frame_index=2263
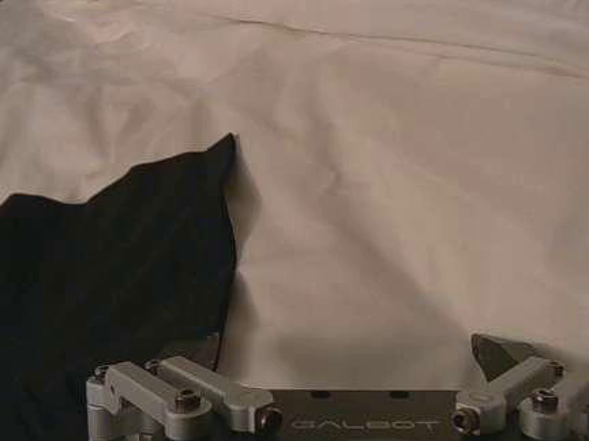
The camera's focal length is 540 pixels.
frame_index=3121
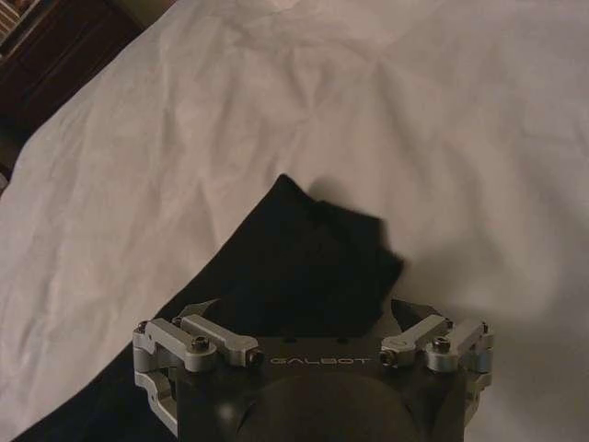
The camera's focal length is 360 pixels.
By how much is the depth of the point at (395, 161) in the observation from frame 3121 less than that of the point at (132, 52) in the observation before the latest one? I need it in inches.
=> 14.1
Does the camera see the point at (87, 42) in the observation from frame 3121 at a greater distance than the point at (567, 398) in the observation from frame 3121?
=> Yes
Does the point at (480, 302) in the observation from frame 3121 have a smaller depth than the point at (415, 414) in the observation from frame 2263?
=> No
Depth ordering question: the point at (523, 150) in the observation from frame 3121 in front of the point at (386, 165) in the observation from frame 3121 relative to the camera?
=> Yes
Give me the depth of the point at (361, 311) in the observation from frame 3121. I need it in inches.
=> 9.1
